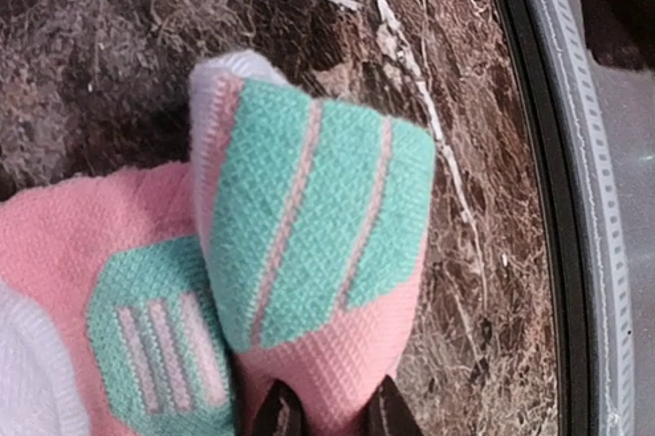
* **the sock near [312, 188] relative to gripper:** left 4 mm, up 51 mm and forward 3 mm
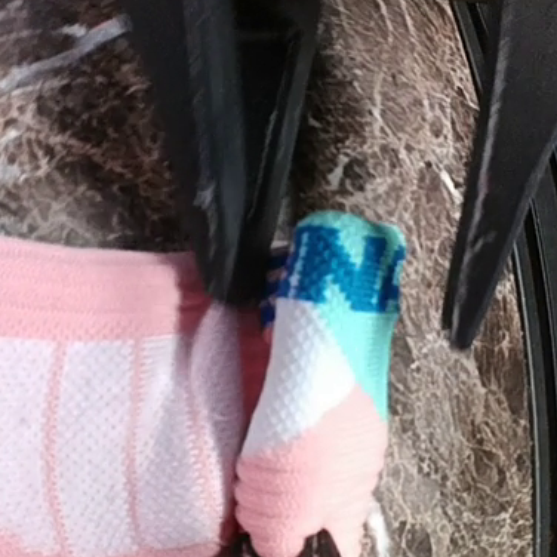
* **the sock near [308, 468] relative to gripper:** right 4 mm, up 27 mm and back 3 mm
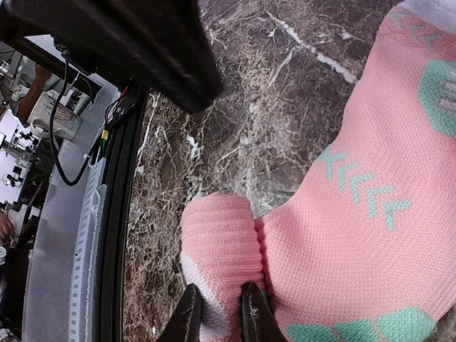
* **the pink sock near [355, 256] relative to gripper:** right 46 mm, up 29 mm and back 9 mm
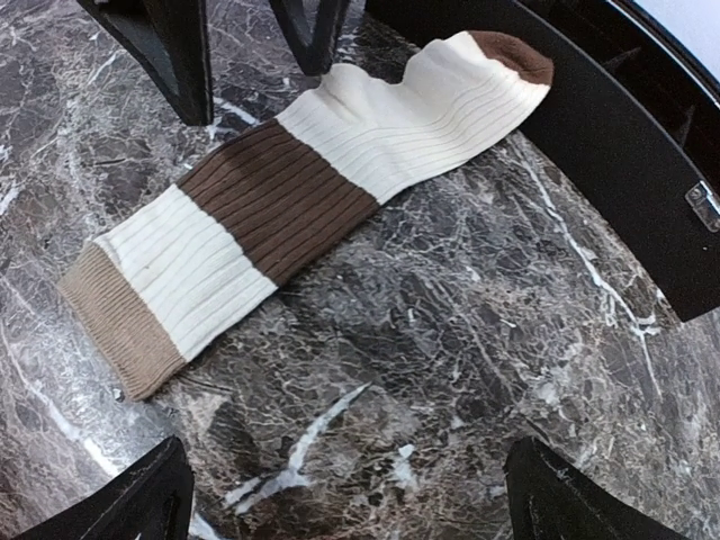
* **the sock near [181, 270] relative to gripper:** left 69 mm, up 24 mm and forward 71 mm
